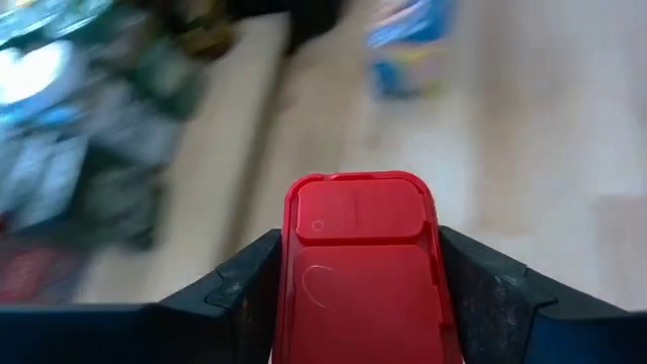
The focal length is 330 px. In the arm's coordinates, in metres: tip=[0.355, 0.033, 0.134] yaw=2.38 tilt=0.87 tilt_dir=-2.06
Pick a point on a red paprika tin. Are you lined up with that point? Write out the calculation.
Red paprika tin: pixel (361, 265)
Going straight down, the gripper lands at: (356, 241)
Gap right in the image ≈ 0.005 m
Gap up in the image ≈ -0.013 m
Image right, in the arm's axes = (cos(yaw), sin(yaw)) = (cos(2.38), sin(2.38)) = (-0.724, 0.690)
Image up, in the arm's axes = (-sin(yaw), cos(yaw)) = (-0.690, -0.724)
Move = gap right × image right + gap up × image up = 0.005 × (-0.724, 0.690) + (-0.013) × (-0.690, -0.724) = (0.005, 0.013) m
Goal = tip + move = (0.355, 0.033) + (0.005, 0.013) = (0.360, 0.046) m
Distance to move = √(0.005² + 0.013²) = 0.014 m
Lined up (within 0.02 m)? 0.014 < 0.02, so yes
